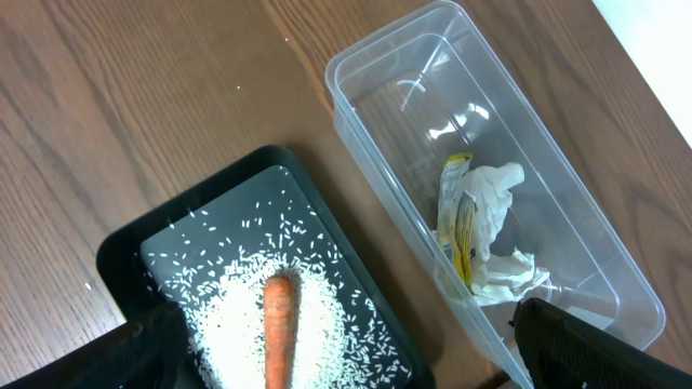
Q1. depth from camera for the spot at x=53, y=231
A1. Estimated at 319mm.

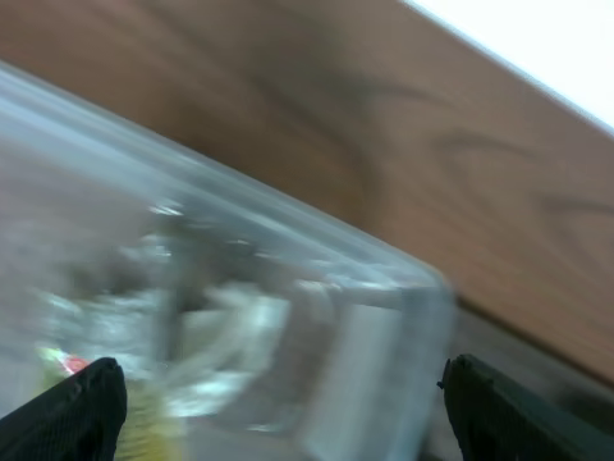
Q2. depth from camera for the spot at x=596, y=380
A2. Estimated at 360mm.

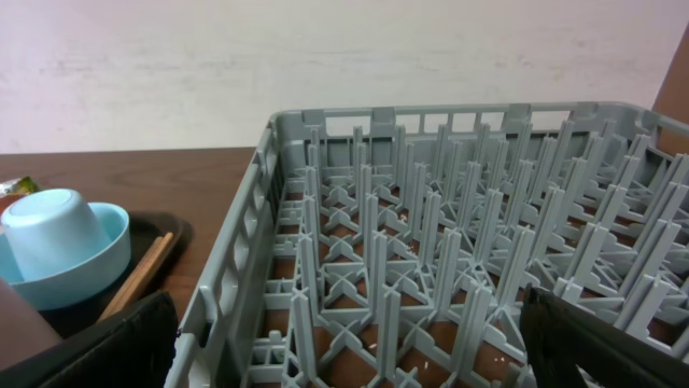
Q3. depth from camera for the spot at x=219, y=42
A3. Estimated at 524mm.

